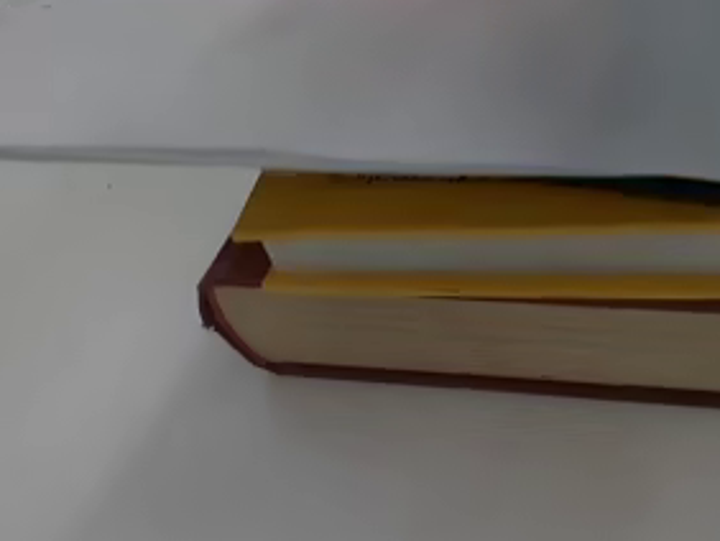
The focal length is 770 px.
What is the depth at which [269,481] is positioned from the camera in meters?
0.208

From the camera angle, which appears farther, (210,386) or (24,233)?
(24,233)

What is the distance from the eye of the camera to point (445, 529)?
0.607 feet

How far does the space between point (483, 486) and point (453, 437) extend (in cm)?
1.6

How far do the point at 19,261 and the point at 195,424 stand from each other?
4.98 inches

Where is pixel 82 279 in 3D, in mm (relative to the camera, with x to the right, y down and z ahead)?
(-102, 3, 290)

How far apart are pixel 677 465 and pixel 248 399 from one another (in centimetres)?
11.8

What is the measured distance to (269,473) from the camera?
0.687ft

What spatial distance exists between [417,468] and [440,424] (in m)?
0.014

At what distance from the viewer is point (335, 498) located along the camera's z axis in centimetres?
19.9

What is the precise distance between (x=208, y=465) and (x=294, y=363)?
3.7 cm

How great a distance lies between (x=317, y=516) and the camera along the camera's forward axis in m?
0.197

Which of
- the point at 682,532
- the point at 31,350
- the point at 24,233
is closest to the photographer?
the point at 682,532

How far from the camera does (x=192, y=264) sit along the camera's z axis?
28.0 cm

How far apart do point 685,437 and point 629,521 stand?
0.086ft

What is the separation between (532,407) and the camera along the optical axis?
0.662 feet

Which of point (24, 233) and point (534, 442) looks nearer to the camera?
point (534, 442)

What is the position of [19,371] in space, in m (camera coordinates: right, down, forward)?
(-0.114, 0.034, 0.264)

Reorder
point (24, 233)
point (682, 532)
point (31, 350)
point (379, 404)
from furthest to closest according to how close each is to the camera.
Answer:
1. point (24, 233)
2. point (31, 350)
3. point (379, 404)
4. point (682, 532)

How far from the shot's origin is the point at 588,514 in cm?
17.8

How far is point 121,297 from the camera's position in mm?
278

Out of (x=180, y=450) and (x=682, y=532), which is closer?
(x=682, y=532)

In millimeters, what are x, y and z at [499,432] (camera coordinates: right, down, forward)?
(36, 42, 199)
